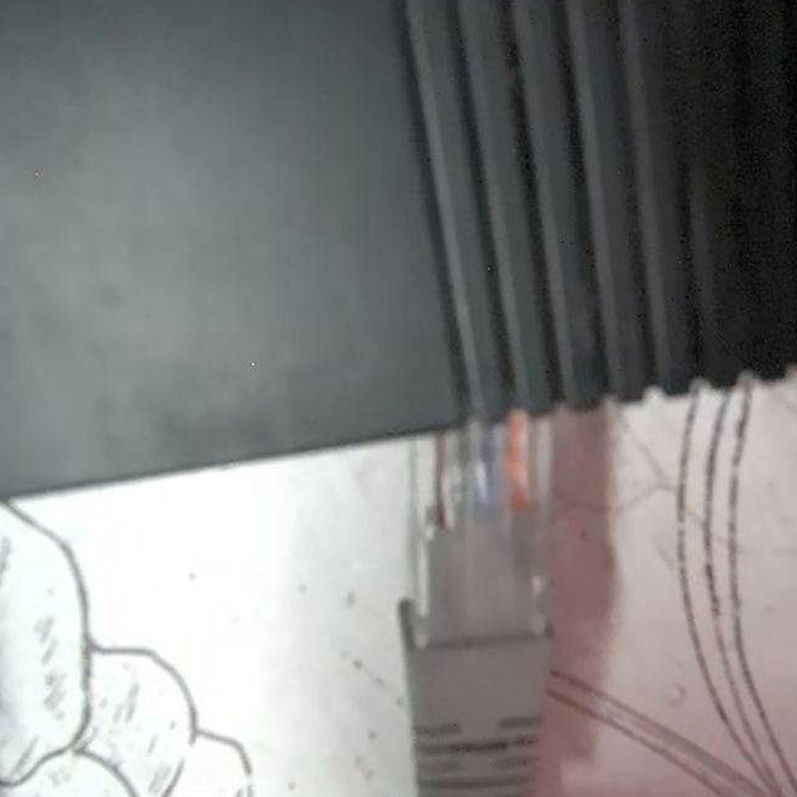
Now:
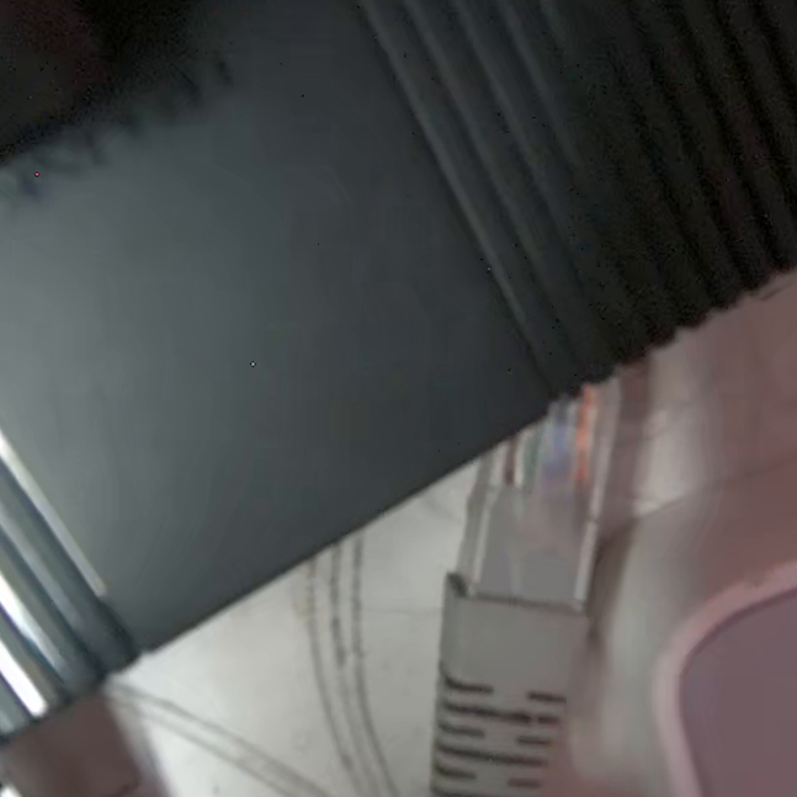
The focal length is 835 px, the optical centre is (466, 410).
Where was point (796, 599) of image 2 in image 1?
out of view
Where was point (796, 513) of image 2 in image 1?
out of view
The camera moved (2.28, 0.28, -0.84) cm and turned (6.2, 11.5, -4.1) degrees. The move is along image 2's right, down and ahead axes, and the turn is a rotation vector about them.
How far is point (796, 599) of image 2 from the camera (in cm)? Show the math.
Match in image 1: out of view, so can't triangulate
Estimated depth ≈ 8.1 cm
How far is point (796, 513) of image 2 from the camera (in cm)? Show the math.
Match in image 1: out of view, so can't triangulate
Estimated depth ≈ 8.9 cm
